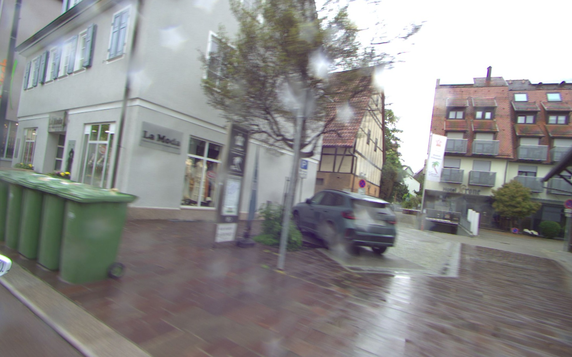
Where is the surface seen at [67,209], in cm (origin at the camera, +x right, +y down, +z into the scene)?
(-263, 27, 352)

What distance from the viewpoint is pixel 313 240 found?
372 inches

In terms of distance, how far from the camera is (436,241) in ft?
47.3

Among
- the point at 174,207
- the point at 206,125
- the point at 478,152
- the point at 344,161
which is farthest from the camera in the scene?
the point at 478,152

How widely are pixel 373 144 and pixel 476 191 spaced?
41.5ft

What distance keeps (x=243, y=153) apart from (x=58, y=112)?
9217 millimetres

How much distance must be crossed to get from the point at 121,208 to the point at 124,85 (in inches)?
227

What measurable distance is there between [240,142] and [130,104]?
362 cm

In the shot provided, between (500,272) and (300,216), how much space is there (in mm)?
6128

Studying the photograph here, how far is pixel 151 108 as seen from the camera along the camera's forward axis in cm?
791

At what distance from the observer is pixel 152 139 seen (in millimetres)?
8013

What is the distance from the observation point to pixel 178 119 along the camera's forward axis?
28.2 ft

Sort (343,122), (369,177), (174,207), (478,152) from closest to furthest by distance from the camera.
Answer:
(343,122), (174,207), (369,177), (478,152)

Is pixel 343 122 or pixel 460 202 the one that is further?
pixel 460 202

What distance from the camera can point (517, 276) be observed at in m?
7.97

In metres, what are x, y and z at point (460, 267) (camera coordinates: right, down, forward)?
(5.00, 2.24, 8.48)

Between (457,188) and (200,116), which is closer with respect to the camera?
(200,116)

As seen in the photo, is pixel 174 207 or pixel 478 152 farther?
pixel 478 152

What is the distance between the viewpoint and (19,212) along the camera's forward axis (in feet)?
13.9

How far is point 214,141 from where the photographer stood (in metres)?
9.73

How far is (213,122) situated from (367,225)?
5.69 m

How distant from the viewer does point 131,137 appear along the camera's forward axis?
7.68 meters

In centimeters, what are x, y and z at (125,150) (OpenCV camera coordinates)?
(-428, -93, 778)
